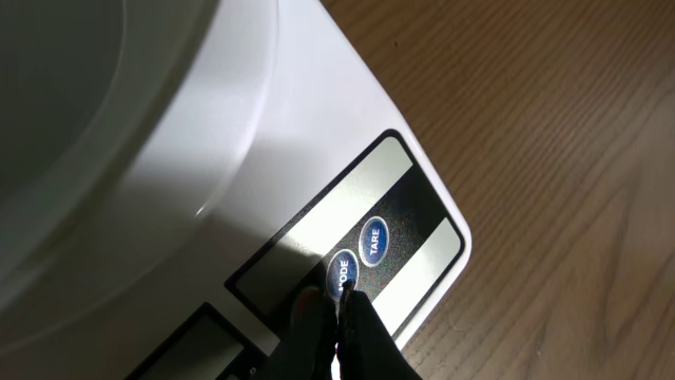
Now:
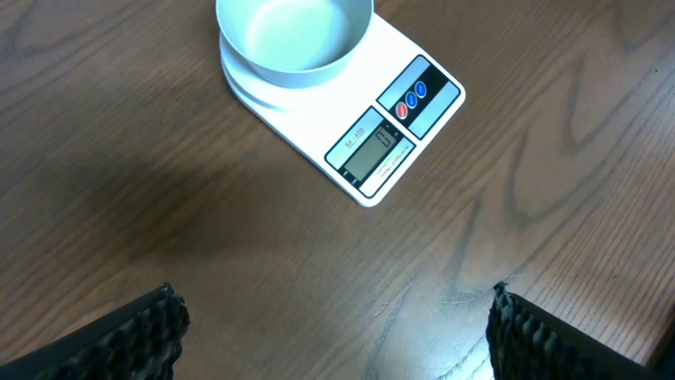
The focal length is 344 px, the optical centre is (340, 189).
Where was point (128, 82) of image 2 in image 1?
out of view
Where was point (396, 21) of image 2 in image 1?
out of view
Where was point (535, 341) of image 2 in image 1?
on the gripper
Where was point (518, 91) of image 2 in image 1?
[548, 232]
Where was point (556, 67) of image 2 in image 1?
[605, 186]
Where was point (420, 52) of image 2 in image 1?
[393, 122]
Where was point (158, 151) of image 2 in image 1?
out of view
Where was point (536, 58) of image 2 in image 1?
[583, 163]
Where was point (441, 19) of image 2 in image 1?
[444, 24]
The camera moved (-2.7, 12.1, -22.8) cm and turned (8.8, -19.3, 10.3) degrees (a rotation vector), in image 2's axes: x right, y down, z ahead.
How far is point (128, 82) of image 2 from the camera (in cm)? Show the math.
In image 1: out of view, so can't triangulate
Depth by eye ≈ 32.8 cm
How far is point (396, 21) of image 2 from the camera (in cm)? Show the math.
In image 1: out of view, so can't triangulate
Depth by eye ≈ 36.0 cm
